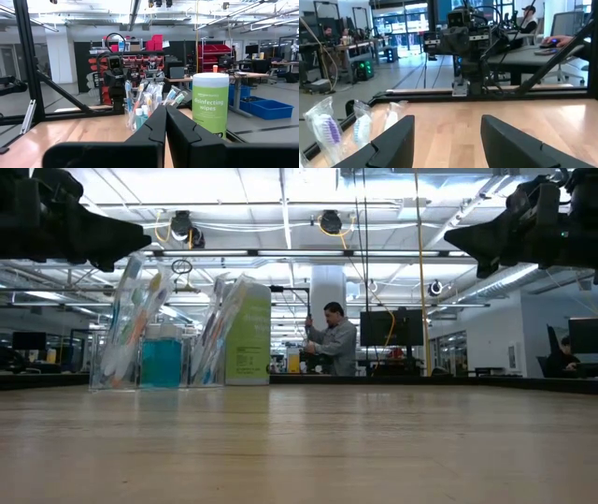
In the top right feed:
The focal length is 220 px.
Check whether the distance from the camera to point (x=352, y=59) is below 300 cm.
no
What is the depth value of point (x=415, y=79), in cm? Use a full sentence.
The distance from the camera to point (x=415, y=79) is 413.4 cm.
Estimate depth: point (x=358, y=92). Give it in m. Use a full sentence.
The range from the camera to point (x=358, y=92) is 3.849 m.
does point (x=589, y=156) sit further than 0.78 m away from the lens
no
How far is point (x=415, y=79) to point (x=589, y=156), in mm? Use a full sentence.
The distance from point (x=415, y=79) to point (x=589, y=156) is 3811 mm.
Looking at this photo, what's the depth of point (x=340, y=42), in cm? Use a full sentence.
The z-distance from the camera to point (x=340, y=42) is 450.8 cm.
